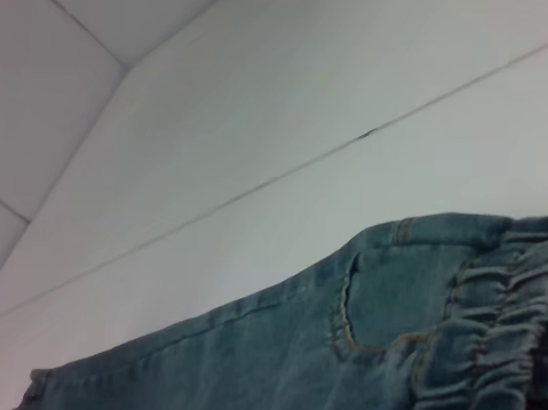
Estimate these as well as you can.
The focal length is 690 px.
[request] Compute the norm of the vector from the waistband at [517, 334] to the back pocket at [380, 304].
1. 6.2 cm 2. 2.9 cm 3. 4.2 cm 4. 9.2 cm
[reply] 4
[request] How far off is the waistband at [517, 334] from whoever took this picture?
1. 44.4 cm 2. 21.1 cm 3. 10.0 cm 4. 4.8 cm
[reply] 2
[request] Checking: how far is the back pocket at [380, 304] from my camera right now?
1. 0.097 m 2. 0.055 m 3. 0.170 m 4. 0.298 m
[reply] 4
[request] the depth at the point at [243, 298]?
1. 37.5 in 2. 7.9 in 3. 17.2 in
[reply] 3
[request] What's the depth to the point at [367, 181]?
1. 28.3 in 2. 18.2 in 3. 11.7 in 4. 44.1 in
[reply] 2
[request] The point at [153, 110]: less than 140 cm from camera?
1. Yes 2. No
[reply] 1
